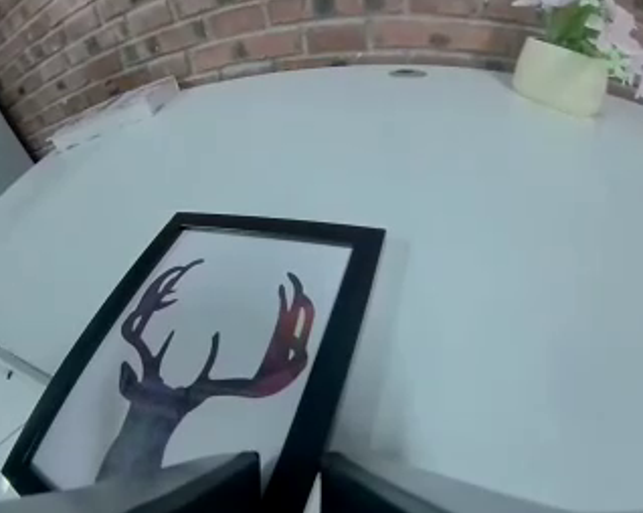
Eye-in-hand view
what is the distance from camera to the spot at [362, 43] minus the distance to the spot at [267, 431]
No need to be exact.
That's about 40 cm.
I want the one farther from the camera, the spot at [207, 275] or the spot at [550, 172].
The spot at [550, 172], it's more distant.
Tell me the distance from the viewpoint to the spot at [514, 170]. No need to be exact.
About 25 cm.
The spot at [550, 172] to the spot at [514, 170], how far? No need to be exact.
Roughly 4 cm.
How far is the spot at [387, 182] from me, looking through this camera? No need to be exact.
Looks like 25 cm.
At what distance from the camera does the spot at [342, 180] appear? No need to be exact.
Approximately 26 cm.
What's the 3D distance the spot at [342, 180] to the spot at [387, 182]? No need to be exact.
Estimated: 4 cm.
